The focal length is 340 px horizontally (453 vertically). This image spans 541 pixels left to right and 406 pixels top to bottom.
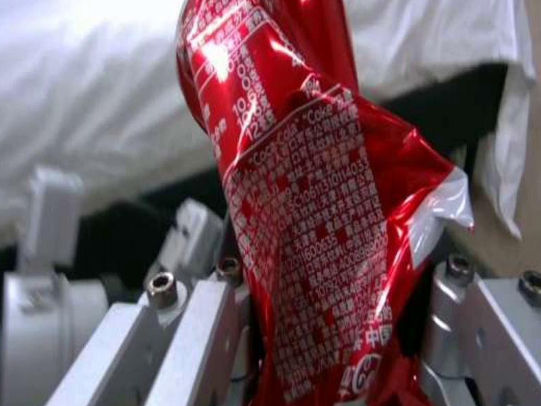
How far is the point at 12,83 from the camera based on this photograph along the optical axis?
1.752 ft

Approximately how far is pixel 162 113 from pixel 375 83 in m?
0.365

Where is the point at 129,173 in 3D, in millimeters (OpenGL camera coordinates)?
(-233, 38, -578)

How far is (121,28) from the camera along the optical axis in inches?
21.85

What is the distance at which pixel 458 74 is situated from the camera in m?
0.659

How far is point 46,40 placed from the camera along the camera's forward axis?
21.80 inches

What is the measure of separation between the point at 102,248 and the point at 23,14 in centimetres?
31.4

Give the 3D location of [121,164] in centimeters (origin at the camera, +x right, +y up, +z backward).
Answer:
(-24.2, 4.8, -56.9)

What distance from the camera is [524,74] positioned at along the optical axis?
0.656 m

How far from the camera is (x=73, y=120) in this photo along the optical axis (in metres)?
0.542

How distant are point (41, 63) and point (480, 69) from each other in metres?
0.792

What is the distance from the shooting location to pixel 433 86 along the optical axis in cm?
66.0

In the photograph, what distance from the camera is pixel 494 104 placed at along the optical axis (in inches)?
28.42

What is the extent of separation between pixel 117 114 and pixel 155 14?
13.5 cm

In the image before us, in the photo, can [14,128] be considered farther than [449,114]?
No

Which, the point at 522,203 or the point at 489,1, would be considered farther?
the point at 522,203

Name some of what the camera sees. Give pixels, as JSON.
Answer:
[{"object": "can", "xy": [306, 214]}]
